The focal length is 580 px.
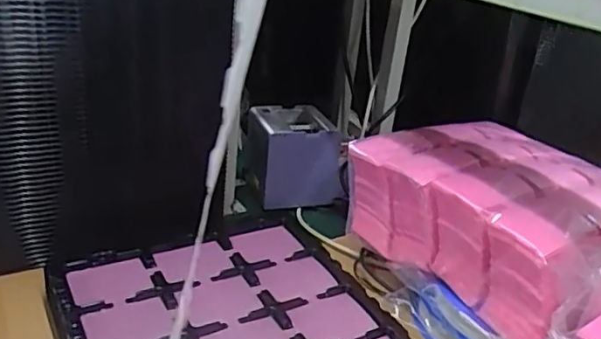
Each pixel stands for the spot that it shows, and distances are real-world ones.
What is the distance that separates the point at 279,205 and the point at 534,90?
468 mm

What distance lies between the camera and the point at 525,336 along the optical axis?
0.608 m

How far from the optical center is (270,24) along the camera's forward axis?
108.0 cm

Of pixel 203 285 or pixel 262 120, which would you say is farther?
pixel 262 120

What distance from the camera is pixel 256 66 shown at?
129.7 centimetres

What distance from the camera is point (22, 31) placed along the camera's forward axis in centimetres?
73.4

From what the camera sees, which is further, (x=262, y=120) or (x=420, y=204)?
(x=262, y=120)

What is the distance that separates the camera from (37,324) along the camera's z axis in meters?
0.697

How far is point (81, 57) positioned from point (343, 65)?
0.499 metres

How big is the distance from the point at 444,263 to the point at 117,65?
2.050 ft

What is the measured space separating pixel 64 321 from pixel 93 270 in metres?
0.094

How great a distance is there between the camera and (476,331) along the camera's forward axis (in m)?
0.656

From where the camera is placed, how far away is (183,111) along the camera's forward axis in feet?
3.436

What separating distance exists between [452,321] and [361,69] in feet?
2.008

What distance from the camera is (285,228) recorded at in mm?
811

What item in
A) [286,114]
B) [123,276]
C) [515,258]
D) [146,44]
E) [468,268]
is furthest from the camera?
[286,114]

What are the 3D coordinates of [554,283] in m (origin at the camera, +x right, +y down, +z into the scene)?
(0.241, 0.108, 0.560)

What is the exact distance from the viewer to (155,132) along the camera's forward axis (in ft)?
3.671

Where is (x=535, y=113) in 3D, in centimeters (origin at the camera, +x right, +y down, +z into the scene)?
(41.8, -10.1, 104.3)

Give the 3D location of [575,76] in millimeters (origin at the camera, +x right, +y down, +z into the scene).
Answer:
(470, -159, 1001)

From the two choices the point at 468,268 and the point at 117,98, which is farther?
the point at 117,98

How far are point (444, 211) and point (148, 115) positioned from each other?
63.7 centimetres

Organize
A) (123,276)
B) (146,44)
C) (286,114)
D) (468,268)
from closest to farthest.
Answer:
(468,268), (123,276), (146,44), (286,114)
